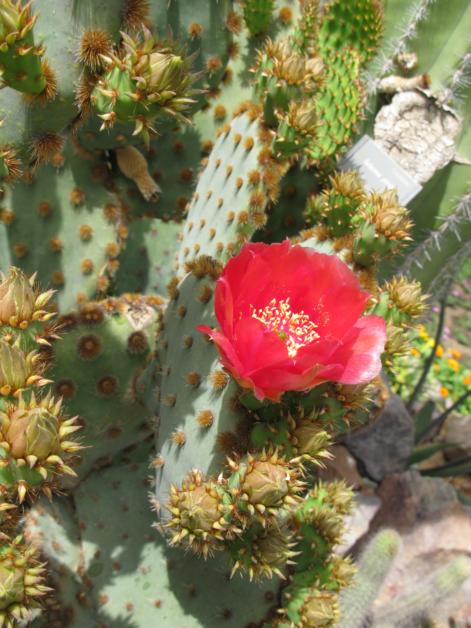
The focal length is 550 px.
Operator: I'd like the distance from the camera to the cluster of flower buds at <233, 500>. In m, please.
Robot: 0.220 meters
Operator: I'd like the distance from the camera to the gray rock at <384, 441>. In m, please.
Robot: 0.578 meters
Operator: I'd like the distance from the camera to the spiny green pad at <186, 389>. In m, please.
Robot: 0.289 meters
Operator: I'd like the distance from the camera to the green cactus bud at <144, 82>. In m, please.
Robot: 0.240 meters
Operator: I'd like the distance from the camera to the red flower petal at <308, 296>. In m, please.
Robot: 0.239 meters
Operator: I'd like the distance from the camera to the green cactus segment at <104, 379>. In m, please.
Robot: 0.358 meters
